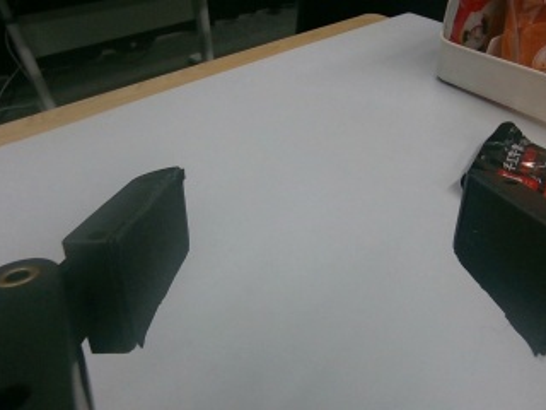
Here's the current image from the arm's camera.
pixel 147,221 depth estimate: 8.2 cm.
camera-nearest of pixel 162,357 and pixel 128,306: Pixel 128,306.
front-most of pixel 302,351, pixel 180,205: Pixel 180,205.
depth to pixel 267,234: 26.8 cm.
depth of pixel 413,142: 35.0 cm.
